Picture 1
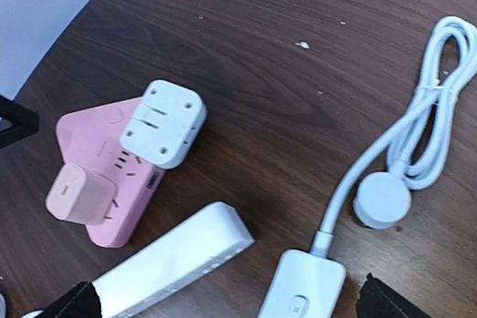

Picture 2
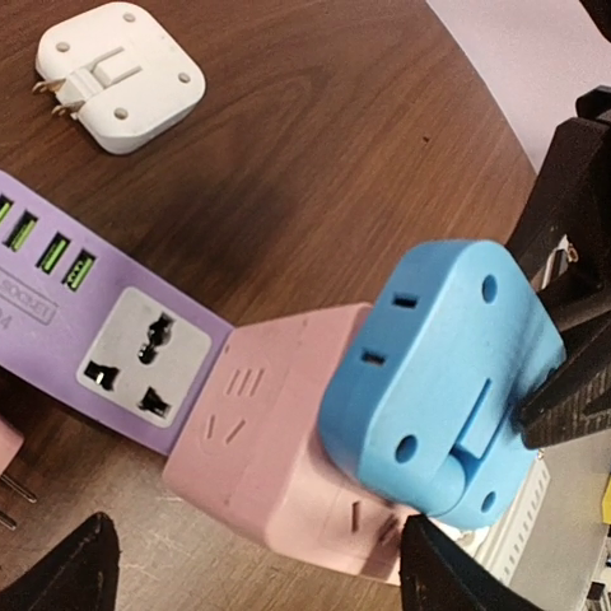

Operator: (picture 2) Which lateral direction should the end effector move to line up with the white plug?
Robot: left
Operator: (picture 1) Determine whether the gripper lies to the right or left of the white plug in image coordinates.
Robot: right
